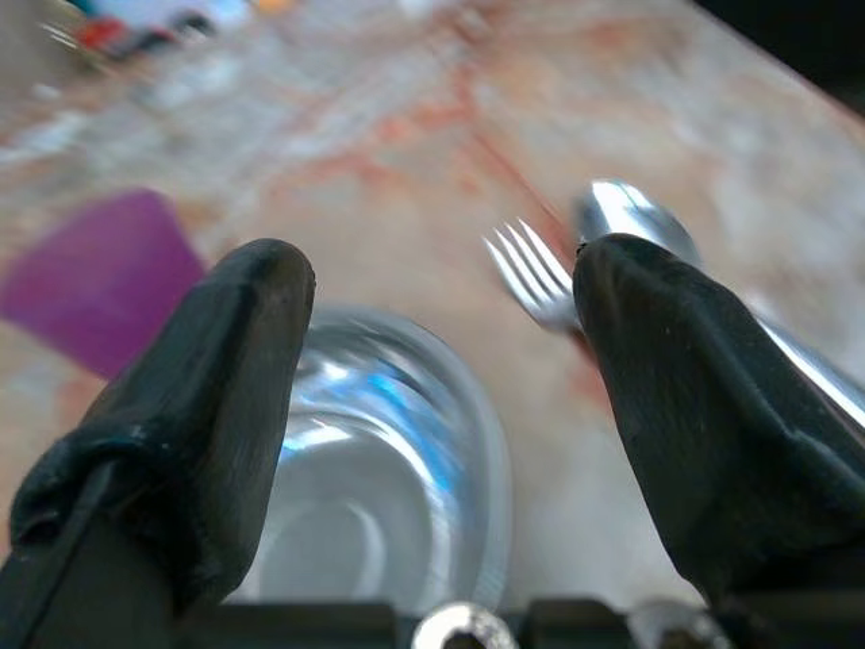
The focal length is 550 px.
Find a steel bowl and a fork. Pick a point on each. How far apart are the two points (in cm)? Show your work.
Steel bowl: at (388, 510), depth ≈ 18.3 cm
Fork: at (533, 273), depth ≈ 23.7 cm
Offset in the image plane ≈ 10.2 cm
Depth offset = 23.7 - 18.3 = 5.4 cm
Straight-line distance = √(offset in the image plane² + depth offset²) = √(10.2² + 5.4²) = 11.5 cm
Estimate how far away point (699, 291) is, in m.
0.069
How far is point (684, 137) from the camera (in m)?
0.287
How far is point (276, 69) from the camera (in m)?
0.584
